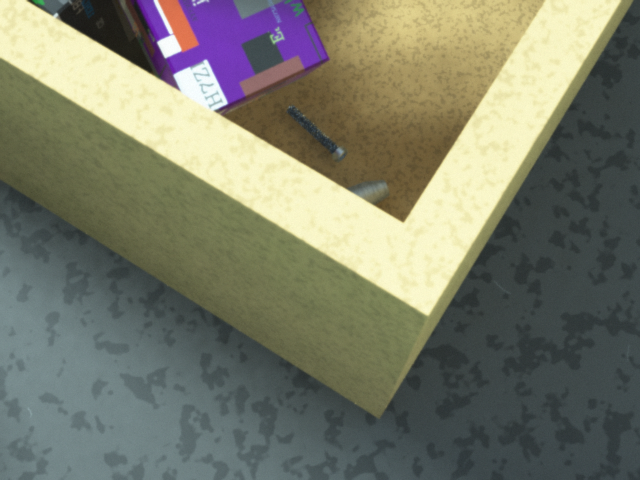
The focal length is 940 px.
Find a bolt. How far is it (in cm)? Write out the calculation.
Position in the image: (318, 134)
Edges: (291, 105), (343, 158)
Apparent span = √((343 − 291)² + (158 − 105)²) = 74 px
Physical span ≈ 2.9 cm
Depth = focal length × physical span ÷ apparent span = 940 × 2.9 ÷ 74 = 36.8 cm
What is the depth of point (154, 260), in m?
0.305
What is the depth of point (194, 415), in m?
0.328
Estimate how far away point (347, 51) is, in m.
0.365
